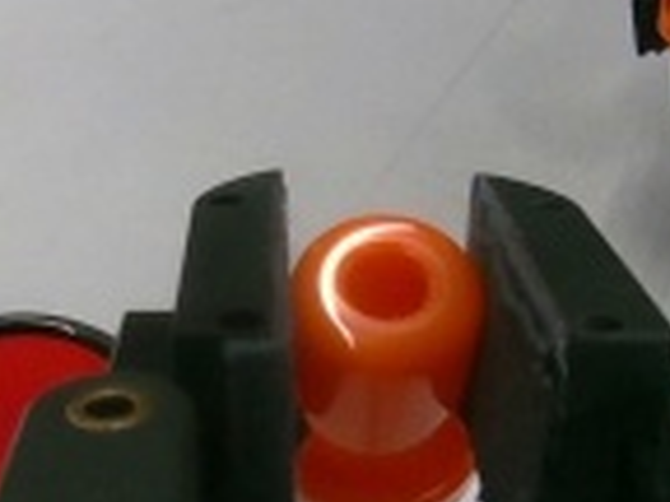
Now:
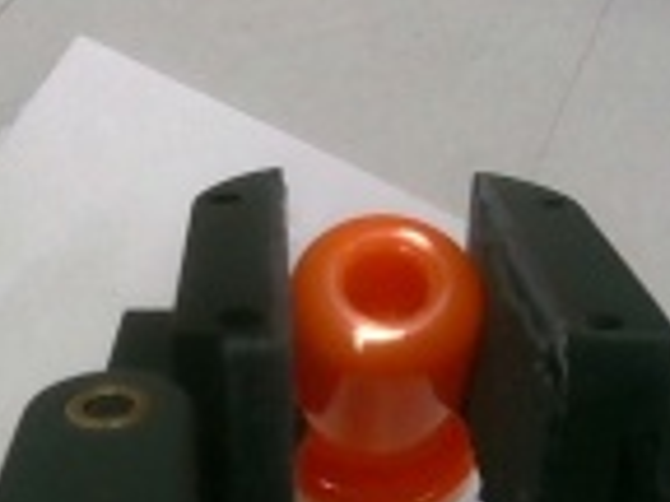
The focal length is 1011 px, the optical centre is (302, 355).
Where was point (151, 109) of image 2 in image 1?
hidden
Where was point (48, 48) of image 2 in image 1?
hidden
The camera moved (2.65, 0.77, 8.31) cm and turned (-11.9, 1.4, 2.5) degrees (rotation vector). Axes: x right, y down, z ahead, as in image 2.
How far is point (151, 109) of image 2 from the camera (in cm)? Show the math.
Match in image 1: hidden, so can't triangulate
Depth ~ 16.0 cm
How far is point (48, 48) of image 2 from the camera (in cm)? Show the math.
Match in image 1: hidden, so can't triangulate
Depth ~ 16.4 cm
